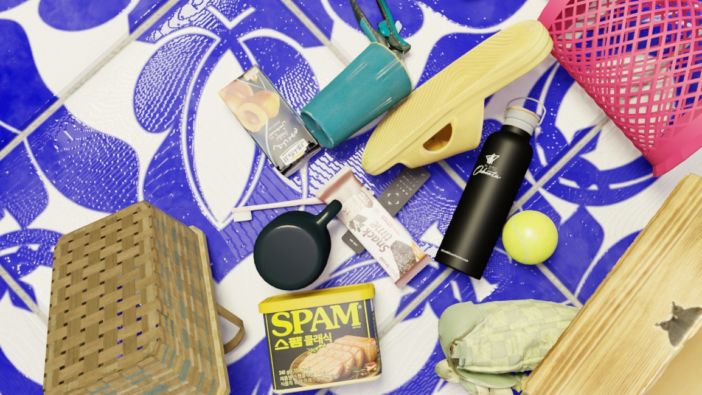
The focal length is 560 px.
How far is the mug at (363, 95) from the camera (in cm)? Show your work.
Edge pixels: (315, 139), (401, 60)
Real size parallel to the image plane ~ 13.9 cm
Apparent size = sqrt((401 - 315)**2 + (139 - 60)**2) = 117 px
Depth = focal length * real size / apparent size = 560 * 13.9 / 117 = 66.5 cm
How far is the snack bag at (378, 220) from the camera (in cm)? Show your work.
Edge pixels: (330, 180), (415, 275)
Real size parallel to the image plane ~ 15.7 cm
Apparent size = sqrt((415 - 330)**2 + (275 - 180)**2) = 127 px
Depth = focal length * real size / apparent size = 560 * 15.7 / 127 = 69.2 cm
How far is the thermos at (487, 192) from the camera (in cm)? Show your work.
Edge pixels: (526, 109), (456, 270)
Real size parallel to the image plane ~ 21.5 cm
Apparent size = sqrt((526 - 456)**2 + (270 - 109)**2) = 176 px
Depth = focal length * real size / apparent size = 560 * 21.5 / 176 = 68.4 cm
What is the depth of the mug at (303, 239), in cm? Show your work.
Edge pixels: (296, 210), (296, 290)
Real size parallel to the image plane ~ 9.3 cm
Apparent size = 290 - 210 = 80 px
Depth = focal length * real size / apparent size = 560 * 9.3 / 80 = 65.1 cm
